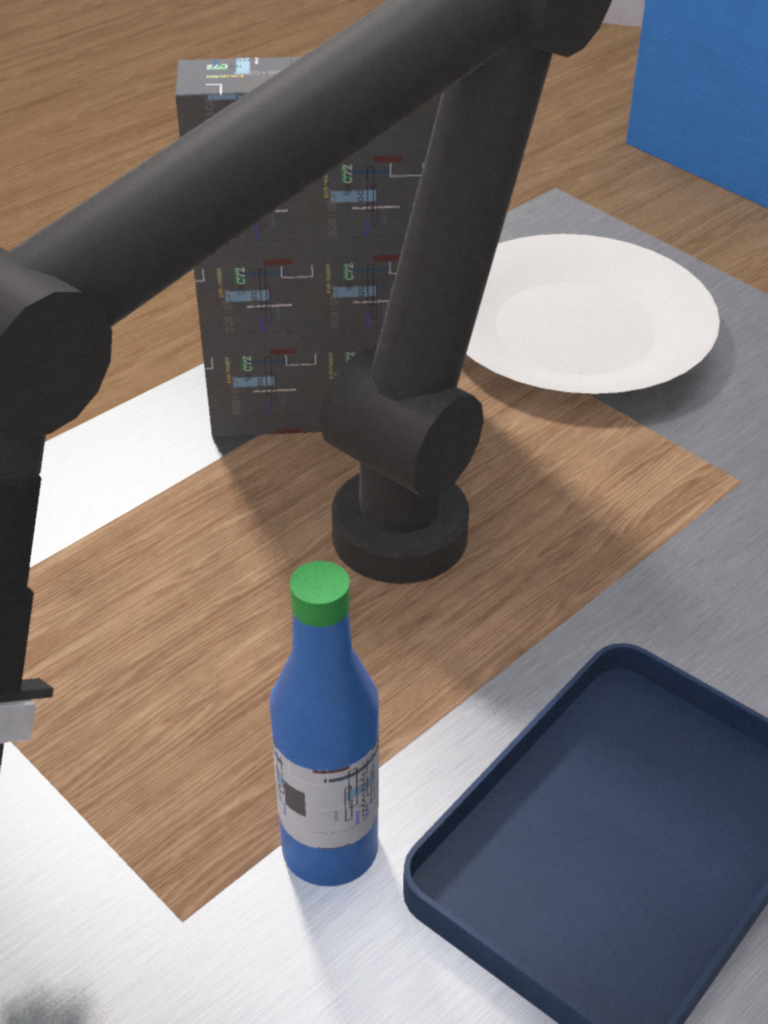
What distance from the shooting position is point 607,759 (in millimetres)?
879

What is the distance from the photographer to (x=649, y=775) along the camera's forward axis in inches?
34.25

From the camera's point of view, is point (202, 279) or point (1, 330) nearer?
point (1, 330)

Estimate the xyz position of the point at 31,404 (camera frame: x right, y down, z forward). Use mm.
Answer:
(-176, -54, 675)

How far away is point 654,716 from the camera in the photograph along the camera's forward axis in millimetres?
905

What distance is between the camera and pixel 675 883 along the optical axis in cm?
81.2

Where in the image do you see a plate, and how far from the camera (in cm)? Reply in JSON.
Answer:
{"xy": [590, 315], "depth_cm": 124.9}

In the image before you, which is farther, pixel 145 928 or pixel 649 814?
pixel 649 814

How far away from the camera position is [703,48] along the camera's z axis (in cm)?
292.2

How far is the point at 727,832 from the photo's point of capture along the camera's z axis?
0.84 metres

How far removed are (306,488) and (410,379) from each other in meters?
0.20

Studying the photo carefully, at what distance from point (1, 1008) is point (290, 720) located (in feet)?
0.78

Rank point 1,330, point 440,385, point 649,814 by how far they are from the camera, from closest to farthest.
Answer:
point 1,330, point 649,814, point 440,385

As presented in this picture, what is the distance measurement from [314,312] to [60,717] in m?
0.36

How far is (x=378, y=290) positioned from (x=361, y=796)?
0.43 m

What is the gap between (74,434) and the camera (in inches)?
44.31

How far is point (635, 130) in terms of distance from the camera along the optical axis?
124.79 inches

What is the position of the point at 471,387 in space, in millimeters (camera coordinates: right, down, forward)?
(76, -108, 1174)
